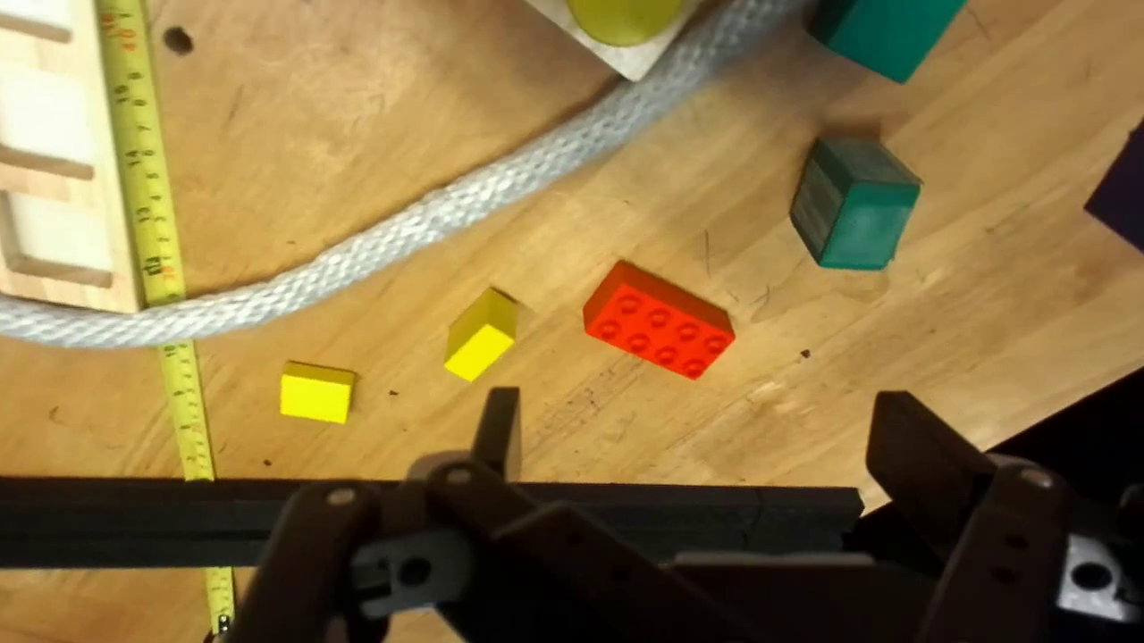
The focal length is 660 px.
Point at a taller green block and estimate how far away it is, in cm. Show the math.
Pixel: (856, 205)
Endpoints: (799, 179), (908, 222)
Size in pixels = sqrt((908 - 799)^2 + (222 - 179)^2) = 117 px
Actual size: about 4.6 cm
Distance from the camera = focal length * actual size / size in pixels = 660 * 4.6 / 117 = 25.9 cm
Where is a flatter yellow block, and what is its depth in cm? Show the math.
Pixel: (316, 392)
Endpoints: (281, 387), (351, 398)
Size in pixels = sqrt((351 - 281)^2 + (398 - 387)^2) = 71 px
Actual size: about 3.4 cm
Distance from the camera = focal length * actual size / size in pixels = 660 * 3.4 / 71 = 31.6 cm
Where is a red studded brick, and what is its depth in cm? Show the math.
Pixel: (660, 320)
Endpoints: (594, 292), (721, 353)
Size in pixels = sqrt((721 - 594)^2 + (353 - 292)^2) = 141 px
Actual size: about 6.6 cm
Distance from the camera = focal length * actual size / size in pixels = 660 * 6.6 / 141 = 30.9 cm
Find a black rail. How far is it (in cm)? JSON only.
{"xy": [678, 518], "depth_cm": 39.5}
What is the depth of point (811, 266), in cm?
30.3
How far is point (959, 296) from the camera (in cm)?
31.8
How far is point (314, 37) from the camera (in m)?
0.232
